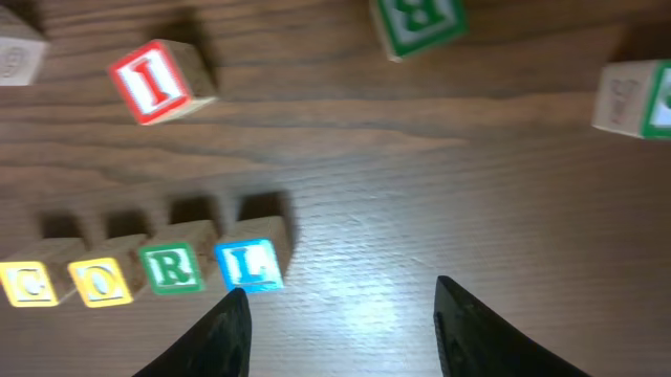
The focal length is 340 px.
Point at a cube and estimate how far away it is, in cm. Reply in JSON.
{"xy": [161, 80], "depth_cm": 15.2}
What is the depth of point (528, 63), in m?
0.163
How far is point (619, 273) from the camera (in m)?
0.191
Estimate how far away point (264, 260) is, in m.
0.175
